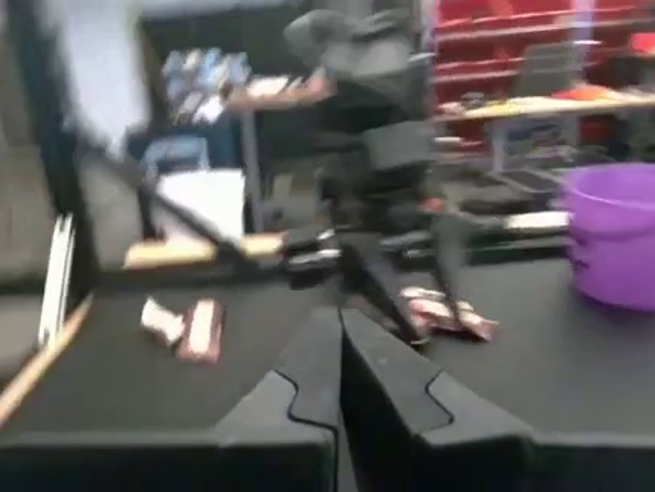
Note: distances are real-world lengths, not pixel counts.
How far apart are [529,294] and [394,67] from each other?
0.349 meters

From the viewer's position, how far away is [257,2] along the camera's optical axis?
9.574ft

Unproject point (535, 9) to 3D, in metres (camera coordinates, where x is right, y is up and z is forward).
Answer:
(1.340, 1.530, 3.292)

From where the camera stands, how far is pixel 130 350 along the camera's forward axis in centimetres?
51.3

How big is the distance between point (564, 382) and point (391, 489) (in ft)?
1.410

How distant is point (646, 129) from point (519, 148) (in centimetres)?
89.4

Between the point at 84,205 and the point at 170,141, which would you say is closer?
the point at 84,205

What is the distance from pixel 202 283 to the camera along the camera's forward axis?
25.85 inches

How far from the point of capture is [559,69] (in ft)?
11.193

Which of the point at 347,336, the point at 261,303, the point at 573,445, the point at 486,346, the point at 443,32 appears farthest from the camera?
the point at 443,32

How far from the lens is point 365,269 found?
361 millimetres

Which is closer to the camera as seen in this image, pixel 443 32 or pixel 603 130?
pixel 443 32

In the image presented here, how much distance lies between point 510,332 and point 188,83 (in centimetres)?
290.8

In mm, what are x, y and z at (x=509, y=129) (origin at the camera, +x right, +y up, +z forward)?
(1299, 840, 3658)

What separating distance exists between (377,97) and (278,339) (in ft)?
0.895

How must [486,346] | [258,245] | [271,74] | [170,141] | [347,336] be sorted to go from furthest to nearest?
[271,74] → [170,141] → [258,245] → [486,346] → [347,336]

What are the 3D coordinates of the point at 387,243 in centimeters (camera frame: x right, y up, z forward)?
(4.4, 0.2, 38.2)

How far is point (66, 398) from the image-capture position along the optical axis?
44.0cm

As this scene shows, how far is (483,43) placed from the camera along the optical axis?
3.365 m

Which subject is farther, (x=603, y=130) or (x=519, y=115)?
(x=603, y=130)

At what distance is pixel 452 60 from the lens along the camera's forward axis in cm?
339.9

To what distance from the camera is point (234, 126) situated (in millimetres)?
2852

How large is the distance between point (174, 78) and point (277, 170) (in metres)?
0.865
